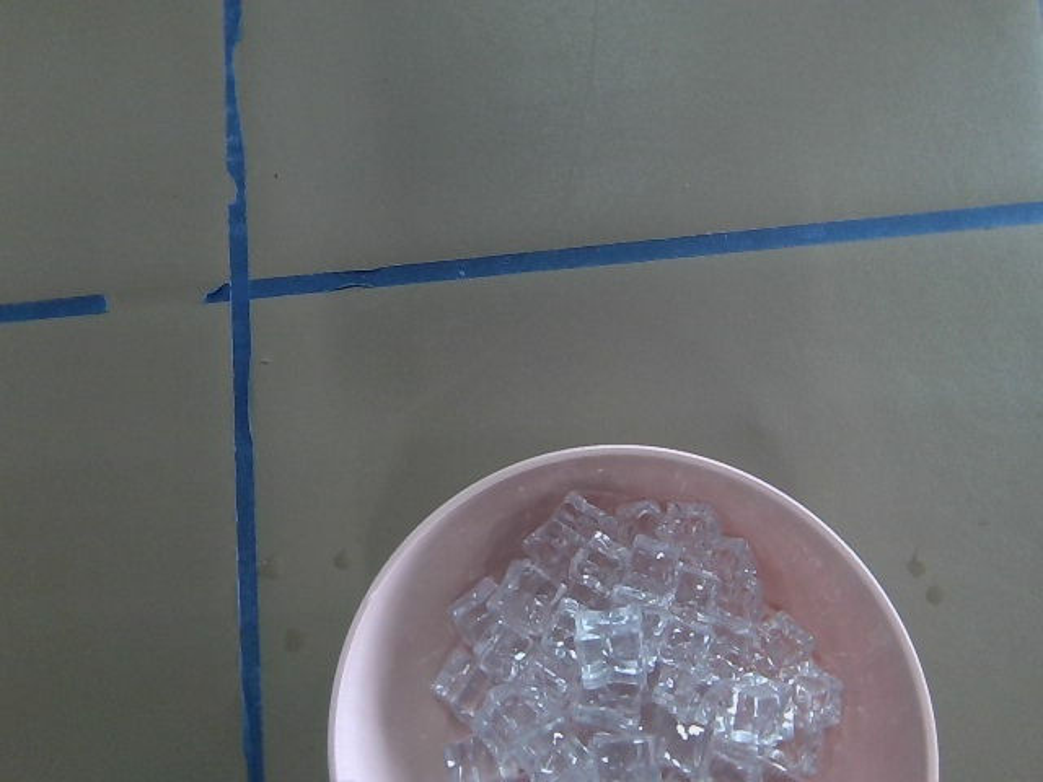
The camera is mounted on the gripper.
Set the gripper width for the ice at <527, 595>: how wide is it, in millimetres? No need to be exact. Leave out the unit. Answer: 24
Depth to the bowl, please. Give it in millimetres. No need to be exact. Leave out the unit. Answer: 299
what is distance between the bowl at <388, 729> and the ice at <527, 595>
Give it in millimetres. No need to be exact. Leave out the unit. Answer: 75
